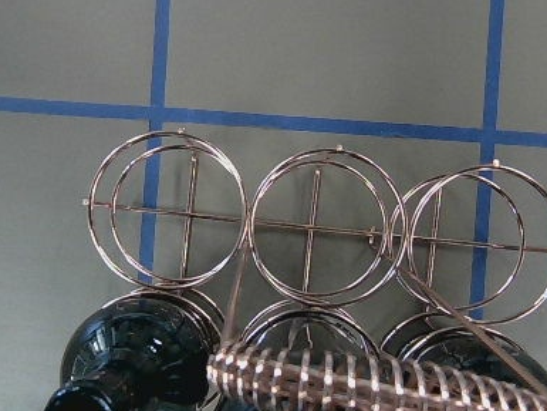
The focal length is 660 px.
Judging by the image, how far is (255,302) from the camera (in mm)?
467

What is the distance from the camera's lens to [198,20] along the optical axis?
47.3 centimetres

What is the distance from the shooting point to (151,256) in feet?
1.542

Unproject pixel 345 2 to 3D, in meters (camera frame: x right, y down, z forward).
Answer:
(0.051, -0.144, 0.474)

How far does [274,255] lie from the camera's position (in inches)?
18.50

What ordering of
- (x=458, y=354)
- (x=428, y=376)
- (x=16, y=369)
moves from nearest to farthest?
(x=428, y=376) < (x=458, y=354) < (x=16, y=369)

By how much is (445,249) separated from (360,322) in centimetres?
8.1

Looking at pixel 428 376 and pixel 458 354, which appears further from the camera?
pixel 458 354

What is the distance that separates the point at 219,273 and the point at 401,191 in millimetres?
143

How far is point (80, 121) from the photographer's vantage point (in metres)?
0.472

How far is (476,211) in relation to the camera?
1.552ft

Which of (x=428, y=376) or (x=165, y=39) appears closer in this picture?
(x=428, y=376)

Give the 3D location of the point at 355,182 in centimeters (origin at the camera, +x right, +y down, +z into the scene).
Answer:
(5.9, -1.6, 47.2)

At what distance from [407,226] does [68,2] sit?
28.6 centimetres

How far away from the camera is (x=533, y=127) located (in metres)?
0.473

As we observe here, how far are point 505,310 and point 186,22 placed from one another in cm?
30.7

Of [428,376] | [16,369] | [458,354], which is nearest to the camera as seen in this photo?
[428,376]

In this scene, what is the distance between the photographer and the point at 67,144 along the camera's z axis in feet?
1.547

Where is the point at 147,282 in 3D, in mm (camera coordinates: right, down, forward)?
(-90, 55, 468)

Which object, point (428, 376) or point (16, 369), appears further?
point (16, 369)

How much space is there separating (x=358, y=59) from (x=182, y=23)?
127mm

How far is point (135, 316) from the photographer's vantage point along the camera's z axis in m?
0.299
